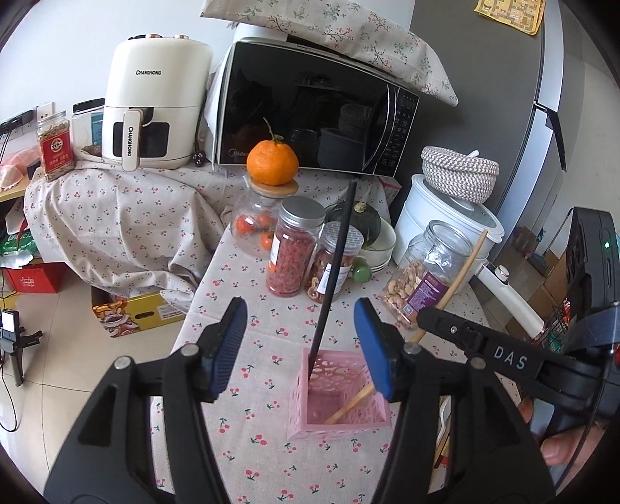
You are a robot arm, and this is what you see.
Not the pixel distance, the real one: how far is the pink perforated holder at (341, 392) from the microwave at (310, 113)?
approximately 466 millimetres
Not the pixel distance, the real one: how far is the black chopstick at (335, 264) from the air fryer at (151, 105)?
approximately 451 millimetres
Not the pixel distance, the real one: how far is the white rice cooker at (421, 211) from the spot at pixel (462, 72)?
approximately 525 millimetres
